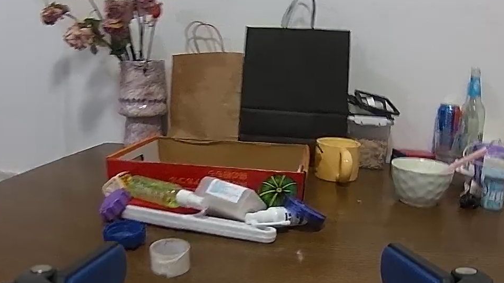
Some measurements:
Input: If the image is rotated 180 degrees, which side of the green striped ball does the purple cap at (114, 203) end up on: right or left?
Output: right
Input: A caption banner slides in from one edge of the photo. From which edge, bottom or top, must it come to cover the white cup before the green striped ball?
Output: bottom
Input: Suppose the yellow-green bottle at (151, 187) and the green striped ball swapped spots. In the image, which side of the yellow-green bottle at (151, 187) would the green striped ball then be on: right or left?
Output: left
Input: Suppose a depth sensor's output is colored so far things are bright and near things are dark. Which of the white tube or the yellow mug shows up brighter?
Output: the yellow mug
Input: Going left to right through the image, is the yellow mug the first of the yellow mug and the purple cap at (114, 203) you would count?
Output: no
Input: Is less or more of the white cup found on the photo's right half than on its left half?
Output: less
